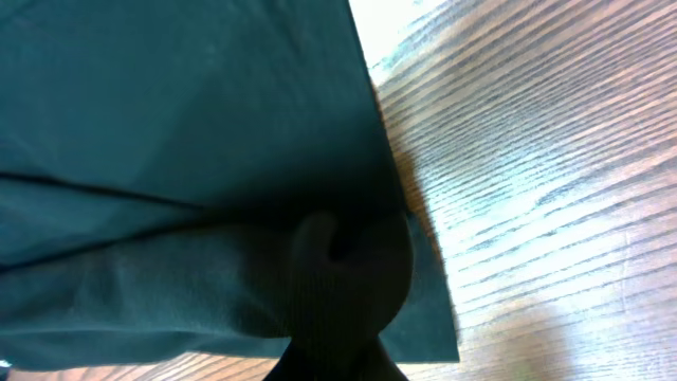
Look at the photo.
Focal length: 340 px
Prompt: What's the distance from my viewpoint to the spot at pixel <656, 84>? No need to be exact.
Response: About 0.13 meters.

Prompt: distance from the spot at pixel <421, 271> to the spot at pixel <302, 193>? No need to be exact.
Response: About 0.08 meters.

Prompt: Which is closer: the spot at pixel <43, 188>, the spot at pixel <302, 193>?
Response: The spot at pixel <302, 193>.

Prompt: If you measured straight from the spot at pixel <43, 188> to the spot at pixel <95, 318> with a ruler, what would you get? No need to be exact.
Response: About 0.10 meters.

Prompt: I want to know how far the spot at pixel <95, 318> is from the camera. No need to be exact.
Response: About 0.24 meters.

Prompt: From where this photo was taken, how far away is the spot at pixel <421, 271>? No need to be exact.
Response: About 0.19 meters.

Prompt: Can you see whether the spot at pixel <195, 354> or the spot at pixel <29, 124> is farther from the camera?
Response: The spot at pixel <195, 354>.

